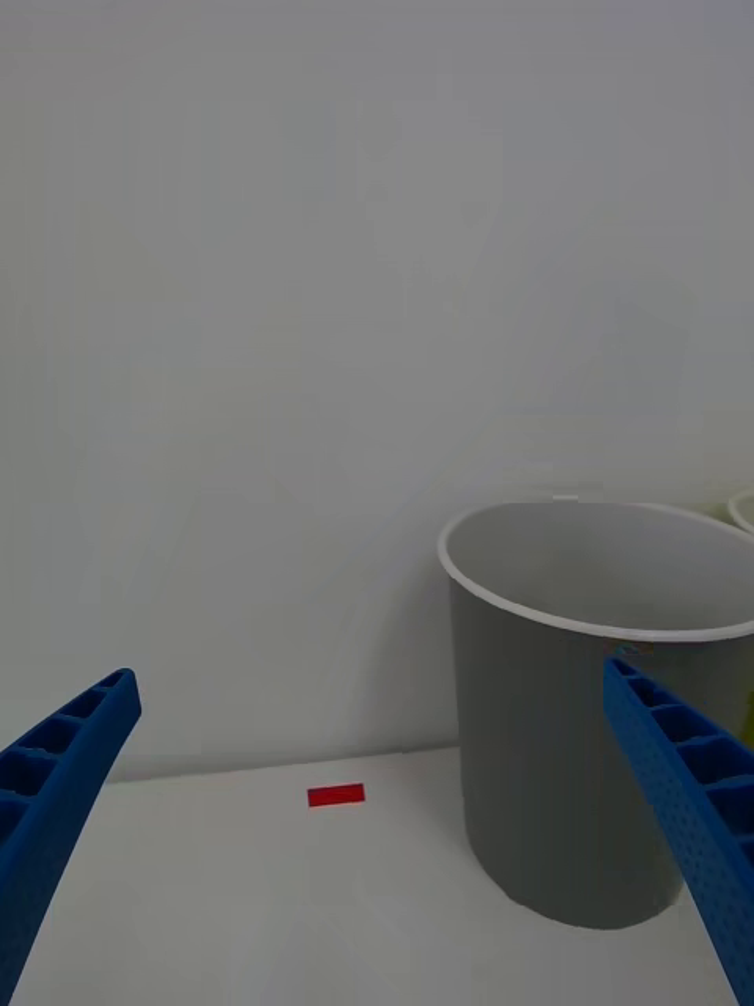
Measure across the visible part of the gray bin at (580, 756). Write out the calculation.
Real size ≈ 28.5 cm
Opposite edges: (595, 502), (595, 928)
Size in the image = 928 − 502 = 426 px
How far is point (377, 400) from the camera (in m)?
0.46
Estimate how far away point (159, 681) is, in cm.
50.4
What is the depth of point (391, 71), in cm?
39.3
